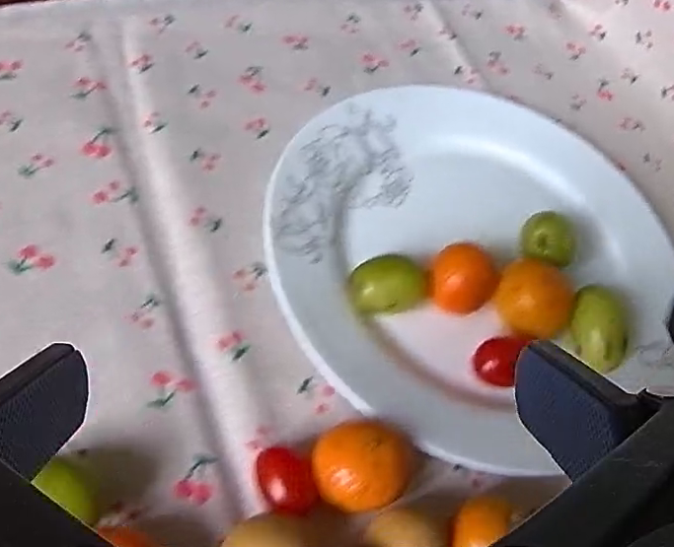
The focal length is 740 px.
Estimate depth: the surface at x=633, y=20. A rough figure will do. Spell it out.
Four hundred forty-eight millimetres

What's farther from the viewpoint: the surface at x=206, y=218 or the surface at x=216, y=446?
The surface at x=206, y=218

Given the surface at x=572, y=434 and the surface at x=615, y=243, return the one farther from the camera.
The surface at x=615, y=243

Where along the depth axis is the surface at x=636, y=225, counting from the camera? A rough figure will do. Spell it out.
Three hundred fifty-eight millimetres

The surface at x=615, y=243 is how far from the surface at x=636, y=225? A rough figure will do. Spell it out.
Seventeen millimetres

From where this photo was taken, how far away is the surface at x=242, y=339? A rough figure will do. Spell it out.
Two hundred eighty-two millimetres

